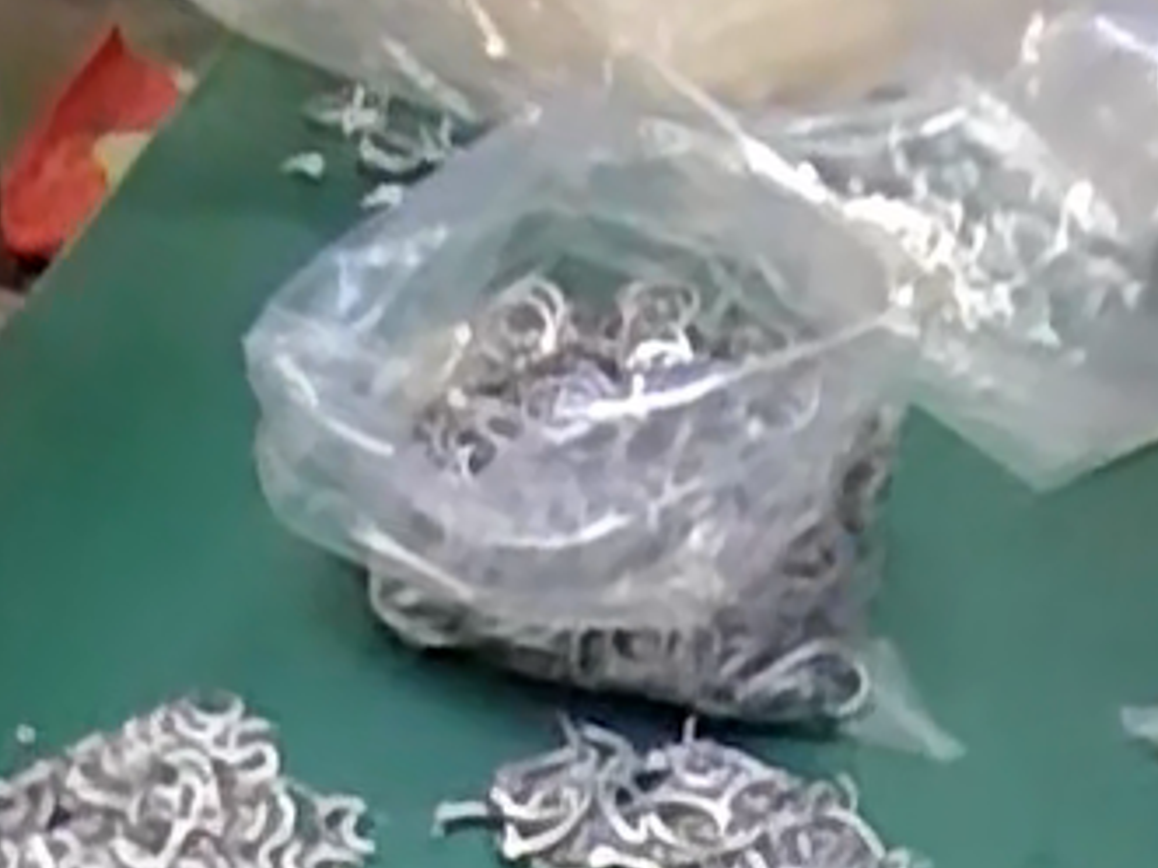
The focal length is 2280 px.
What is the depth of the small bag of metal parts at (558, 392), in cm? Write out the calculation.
Edges: (253, 429), (899, 429)
True span ≈ 16.6 cm
Apparent span = 899 − 253 = 646 px
Distance from the camera = focal length × true span ÷ apparent span = 2280 × 16.6 ÷ 646 = 58.6 cm
